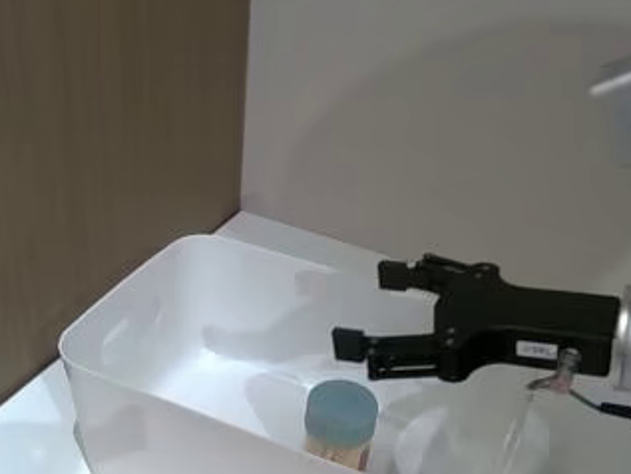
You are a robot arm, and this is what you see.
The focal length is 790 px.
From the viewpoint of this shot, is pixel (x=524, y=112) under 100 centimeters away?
Yes
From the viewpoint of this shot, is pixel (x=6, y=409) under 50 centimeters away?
No
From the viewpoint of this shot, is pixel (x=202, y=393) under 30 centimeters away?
No
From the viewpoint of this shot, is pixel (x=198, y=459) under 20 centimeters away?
No
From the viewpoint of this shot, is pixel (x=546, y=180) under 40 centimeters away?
No
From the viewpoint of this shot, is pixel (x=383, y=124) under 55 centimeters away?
No
